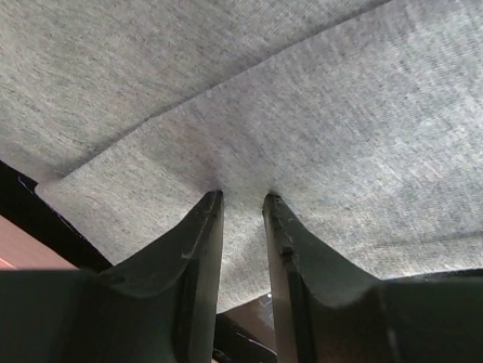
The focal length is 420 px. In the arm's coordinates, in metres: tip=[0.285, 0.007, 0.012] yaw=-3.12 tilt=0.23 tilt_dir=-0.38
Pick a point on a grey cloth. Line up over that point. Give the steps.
Grey cloth: pixel (153, 48)
Spot straight below the gripper: (244, 205)
Gap right in the image ≈ -0.026 m
Gap up in the image ≈ 0.058 m
Image right, in the arm's axes = (cos(yaw), sin(yaw)) = (cos(-3.12), sin(-3.12)) = (-1.000, -0.022)
Image up, in the arm's axes = (-sin(yaw), cos(yaw)) = (0.022, -1.000)
Move = gap right × image right + gap up × image up = -0.026 × (-1.000, -0.022) + 0.058 × (0.022, -1.000) = (0.027, -0.057) m
Target = tip + move = (0.285, 0.007) + (0.027, -0.057) = (0.312, -0.050) m
Distance to move = √(0.027² + (-0.057)²) = 0.063 m
Lined up already (within 0.02 m)? 0.063 ≥ 0.02, so no
